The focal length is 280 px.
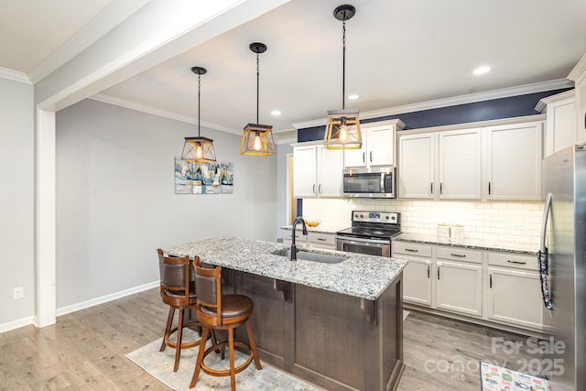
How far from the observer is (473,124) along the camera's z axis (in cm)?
339

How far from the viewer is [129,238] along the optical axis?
4.07 meters

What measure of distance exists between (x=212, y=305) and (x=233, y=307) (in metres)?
0.18

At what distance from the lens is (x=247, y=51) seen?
254 cm

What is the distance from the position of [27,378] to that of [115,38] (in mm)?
2795

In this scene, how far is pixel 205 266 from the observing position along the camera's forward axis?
2.73m

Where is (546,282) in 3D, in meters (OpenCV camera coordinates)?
(1.94, 0.66, 2.15)

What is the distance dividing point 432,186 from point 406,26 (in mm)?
2144

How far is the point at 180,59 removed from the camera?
8.78 ft

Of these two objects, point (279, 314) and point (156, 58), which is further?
point (279, 314)

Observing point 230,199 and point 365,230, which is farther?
point 230,199

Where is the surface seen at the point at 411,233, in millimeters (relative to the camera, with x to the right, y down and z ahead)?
(1687, 547, 4000)

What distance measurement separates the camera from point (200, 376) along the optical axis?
228 centimetres

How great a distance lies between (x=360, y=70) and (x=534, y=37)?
140cm

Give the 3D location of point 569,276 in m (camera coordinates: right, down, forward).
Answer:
(1.68, 0.50, 1.71)

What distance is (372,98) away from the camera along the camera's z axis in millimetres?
3740

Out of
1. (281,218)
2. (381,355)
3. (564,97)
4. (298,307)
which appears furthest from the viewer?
(281,218)

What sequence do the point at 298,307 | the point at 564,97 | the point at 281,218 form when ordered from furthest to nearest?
the point at 281,218 > the point at 564,97 > the point at 298,307

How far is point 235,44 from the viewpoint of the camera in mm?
2416

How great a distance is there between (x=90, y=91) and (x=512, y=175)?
4456 mm

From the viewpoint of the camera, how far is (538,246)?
10.3 ft

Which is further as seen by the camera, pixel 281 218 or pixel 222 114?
pixel 281 218

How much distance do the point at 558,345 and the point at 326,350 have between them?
1609mm
